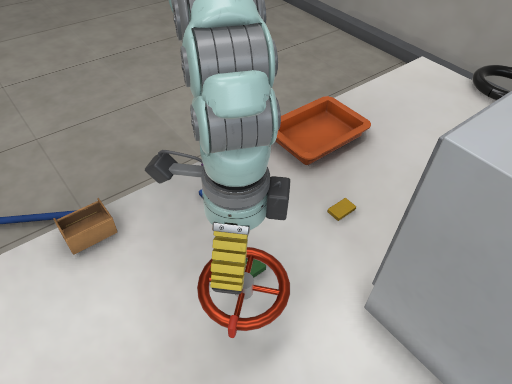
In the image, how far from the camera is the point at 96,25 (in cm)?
297.9

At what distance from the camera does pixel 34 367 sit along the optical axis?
552mm

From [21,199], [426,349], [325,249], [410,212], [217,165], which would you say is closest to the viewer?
[217,165]

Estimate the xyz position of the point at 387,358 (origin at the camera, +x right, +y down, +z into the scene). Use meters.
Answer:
(0.189, 0.239, 0.576)

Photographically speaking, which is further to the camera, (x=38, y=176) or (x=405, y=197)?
(x=38, y=176)

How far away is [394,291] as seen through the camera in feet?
1.802

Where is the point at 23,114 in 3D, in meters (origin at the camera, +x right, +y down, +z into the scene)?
(-1.276, -0.425, 2.206)

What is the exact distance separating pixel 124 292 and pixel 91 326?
0.067 m

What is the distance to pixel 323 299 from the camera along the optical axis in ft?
2.092

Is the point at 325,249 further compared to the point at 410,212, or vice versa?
the point at 325,249

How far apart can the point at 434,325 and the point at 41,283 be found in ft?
1.918

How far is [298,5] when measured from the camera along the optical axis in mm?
3298

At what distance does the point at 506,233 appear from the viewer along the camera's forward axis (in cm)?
37.6

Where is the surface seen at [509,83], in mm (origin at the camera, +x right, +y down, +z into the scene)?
(1524, -652, 2417)

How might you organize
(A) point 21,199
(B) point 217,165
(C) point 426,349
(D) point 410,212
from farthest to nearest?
1. (A) point 21,199
2. (C) point 426,349
3. (D) point 410,212
4. (B) point 217,165

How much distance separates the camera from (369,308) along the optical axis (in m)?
0.617

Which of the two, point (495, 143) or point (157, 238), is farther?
point (157, 238)

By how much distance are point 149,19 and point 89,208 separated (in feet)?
9.104

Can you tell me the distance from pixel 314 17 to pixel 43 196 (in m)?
2.441

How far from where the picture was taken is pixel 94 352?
56.9 centimetres

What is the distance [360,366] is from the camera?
22.33 inches

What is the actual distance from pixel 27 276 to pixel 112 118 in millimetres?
1701

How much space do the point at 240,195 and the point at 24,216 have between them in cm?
160.0
